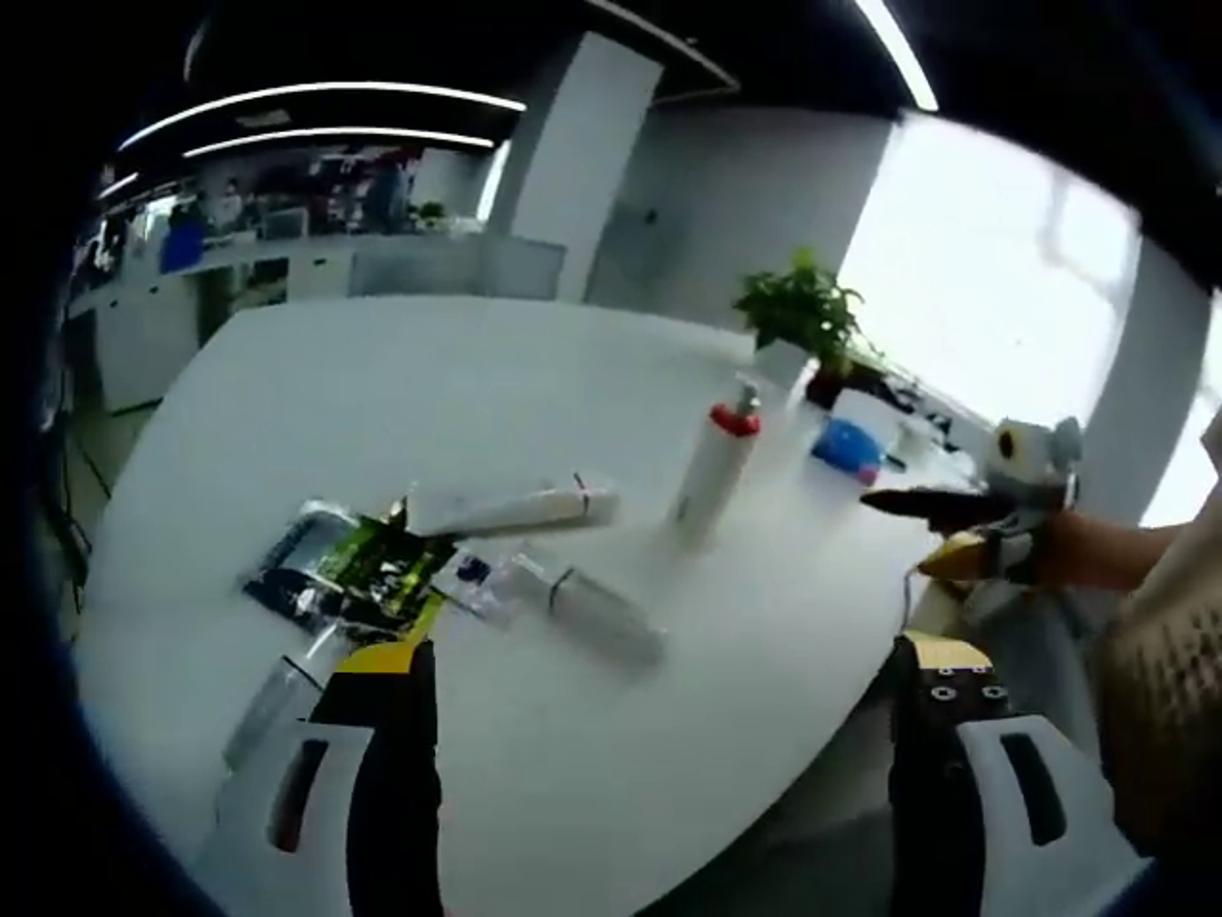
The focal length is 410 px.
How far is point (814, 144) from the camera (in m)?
1.846
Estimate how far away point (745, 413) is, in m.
0.320
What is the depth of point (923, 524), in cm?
58.6
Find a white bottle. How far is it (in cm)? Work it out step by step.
Location: (732, 430)
Endpoints: (695, 452), (741, 471)
Size in the image = √((741 − 695)² + (471 − 452)²) = 50 px
Actual size ≈ 4.2 cm
Depth = focal length × actual size ÷ size in the image = 410 × 4.2 ÷ 50 = 34.4 cm
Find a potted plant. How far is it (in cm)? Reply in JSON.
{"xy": [799, 310], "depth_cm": 91.9}
